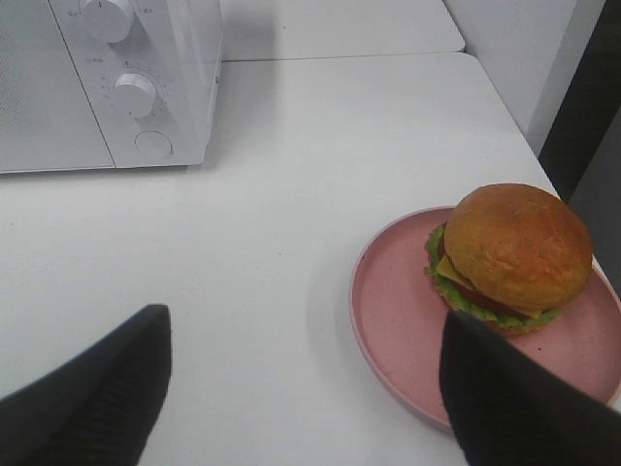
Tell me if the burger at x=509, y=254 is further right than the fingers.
yes
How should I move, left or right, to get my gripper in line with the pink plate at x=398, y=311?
right
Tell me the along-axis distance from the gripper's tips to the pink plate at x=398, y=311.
246 mm
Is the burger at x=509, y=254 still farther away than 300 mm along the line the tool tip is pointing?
no
